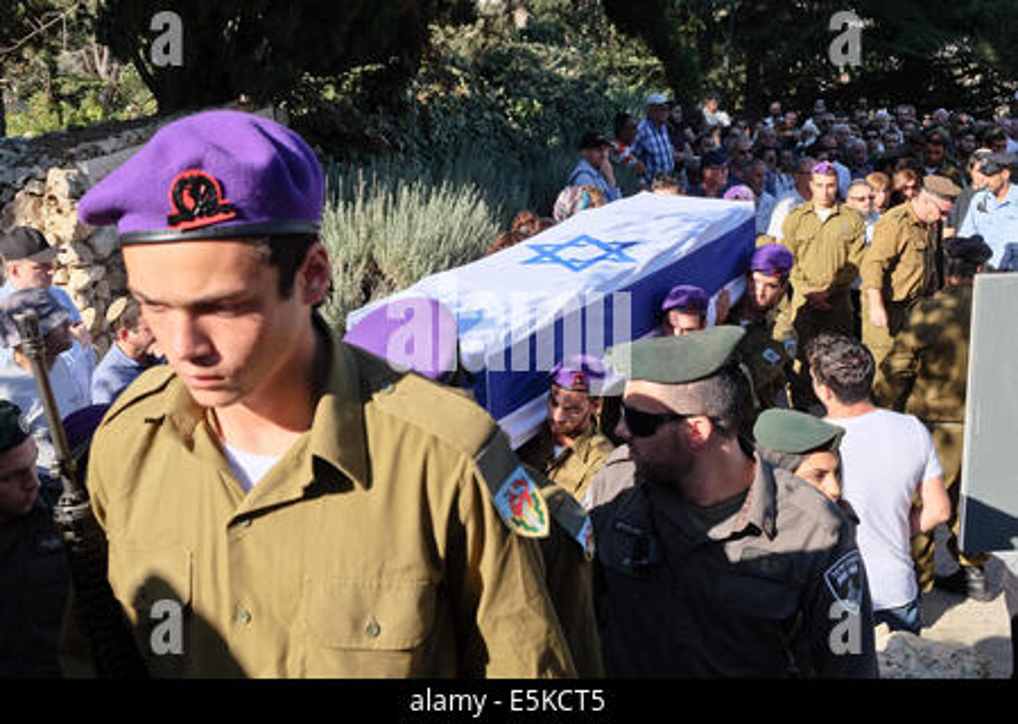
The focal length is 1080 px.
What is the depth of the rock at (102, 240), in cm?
699.2
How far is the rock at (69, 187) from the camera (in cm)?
700.2
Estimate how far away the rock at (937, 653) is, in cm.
334.7
